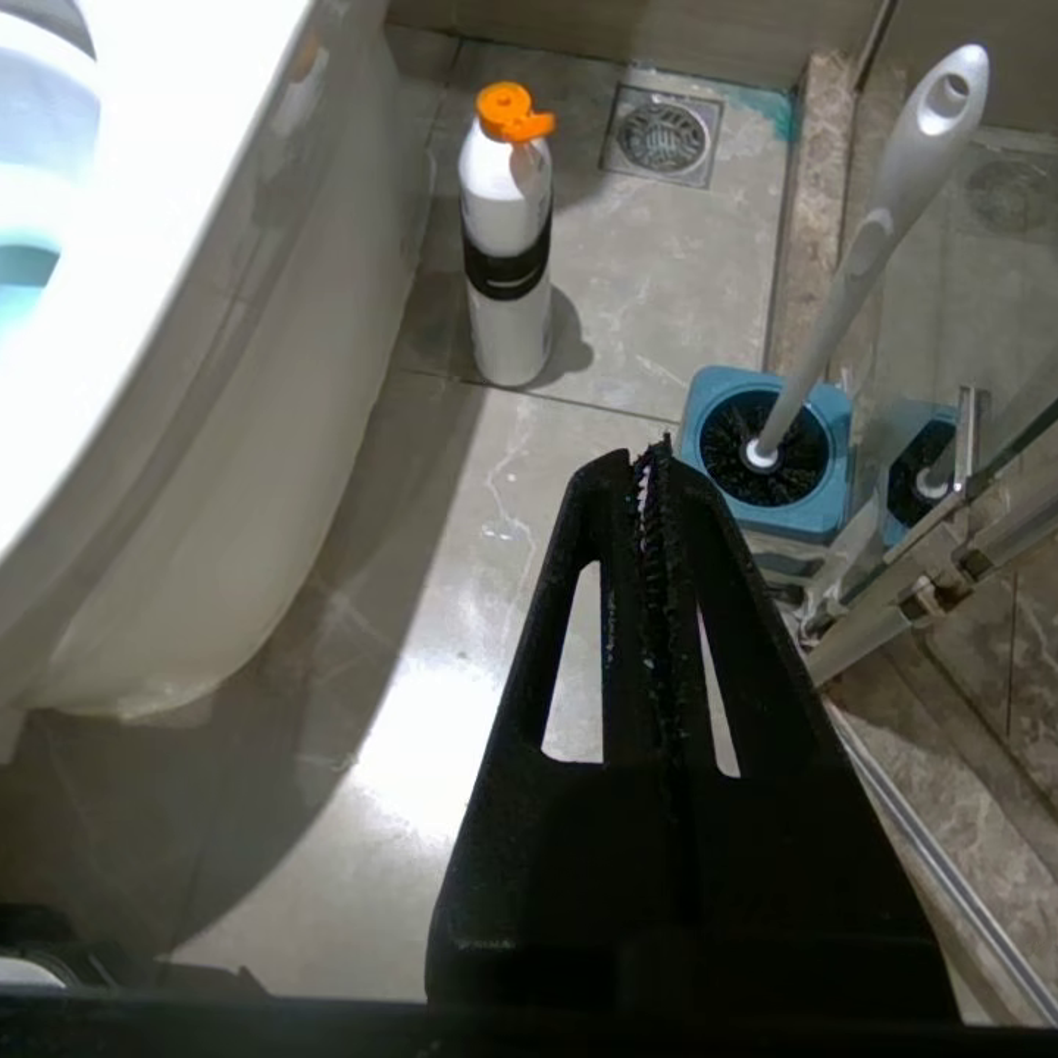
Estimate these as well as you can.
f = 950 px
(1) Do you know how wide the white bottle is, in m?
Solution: 0.055 m
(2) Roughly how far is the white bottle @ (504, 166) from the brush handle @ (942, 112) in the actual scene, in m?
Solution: 0.281 m
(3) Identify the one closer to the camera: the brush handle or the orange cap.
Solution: the brush handle
